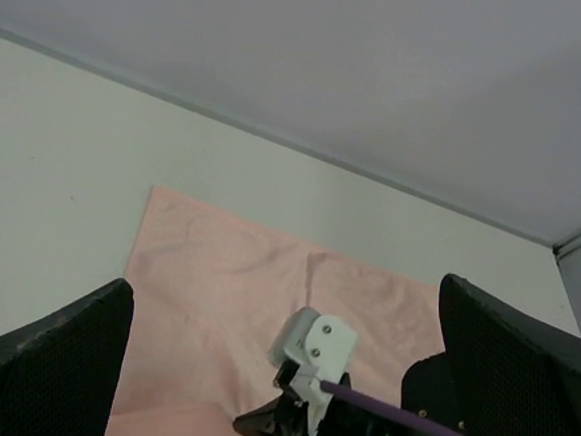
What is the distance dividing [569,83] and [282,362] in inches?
27.52

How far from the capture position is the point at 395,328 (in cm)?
76.1

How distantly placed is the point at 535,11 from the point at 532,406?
745 mm

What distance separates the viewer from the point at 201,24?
0.73 meters

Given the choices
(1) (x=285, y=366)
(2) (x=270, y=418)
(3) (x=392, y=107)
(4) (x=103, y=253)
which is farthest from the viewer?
(3) (x=392, y=107)

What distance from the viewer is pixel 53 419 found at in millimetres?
98

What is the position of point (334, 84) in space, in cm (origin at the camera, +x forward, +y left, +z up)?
(80.6, -6.8, 20.7)

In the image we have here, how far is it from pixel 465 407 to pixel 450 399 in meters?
0.19

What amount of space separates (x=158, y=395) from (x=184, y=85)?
18.63 inches

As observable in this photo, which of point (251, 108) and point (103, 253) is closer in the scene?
point (103, 253)

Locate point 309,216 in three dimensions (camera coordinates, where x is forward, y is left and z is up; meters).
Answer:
(0.809, -0.029, 0.003)

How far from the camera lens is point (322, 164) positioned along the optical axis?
0.89 m

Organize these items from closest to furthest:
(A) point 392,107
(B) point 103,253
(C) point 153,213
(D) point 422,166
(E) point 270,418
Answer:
1. (E) point 270,418
2. (B) point 103,253
3. (C) point 153,213
4. (A) point 392,107
5. (D) point 422,166

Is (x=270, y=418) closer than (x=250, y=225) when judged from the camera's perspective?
Yes

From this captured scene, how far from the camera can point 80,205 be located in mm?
638

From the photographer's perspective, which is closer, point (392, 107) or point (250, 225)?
point (250, 225)

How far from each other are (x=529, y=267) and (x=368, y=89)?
48.9 centimetres

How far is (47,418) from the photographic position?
9.5cm

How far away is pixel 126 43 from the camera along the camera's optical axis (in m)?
0.75

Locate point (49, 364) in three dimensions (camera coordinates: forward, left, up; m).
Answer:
(0.096, 0.044, -0.027)

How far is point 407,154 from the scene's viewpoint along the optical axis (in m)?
0.92

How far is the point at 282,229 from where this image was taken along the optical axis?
2.519 ft

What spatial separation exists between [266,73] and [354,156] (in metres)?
0.23
